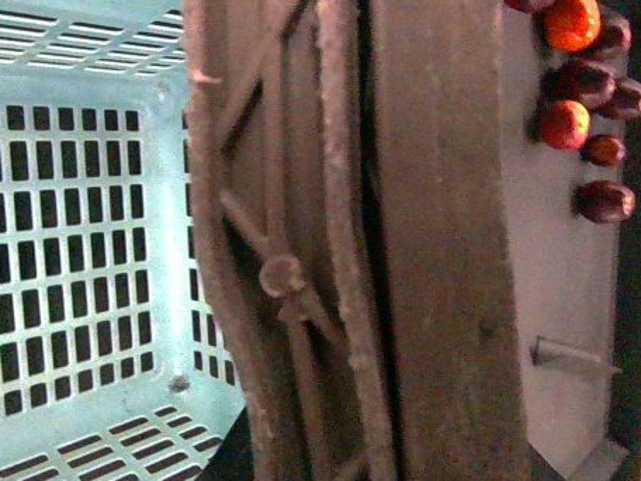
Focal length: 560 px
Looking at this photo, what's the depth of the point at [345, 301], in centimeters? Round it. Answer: ~7 centimeters.
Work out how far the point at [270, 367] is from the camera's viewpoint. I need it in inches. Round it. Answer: ~3 inches.
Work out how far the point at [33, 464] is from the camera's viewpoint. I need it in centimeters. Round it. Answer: ~30 centimeters.
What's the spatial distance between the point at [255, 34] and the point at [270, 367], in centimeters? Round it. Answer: ~5 centimeters.
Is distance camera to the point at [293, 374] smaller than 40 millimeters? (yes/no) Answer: No.
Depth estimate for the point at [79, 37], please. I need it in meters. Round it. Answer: ~0.24 meters.
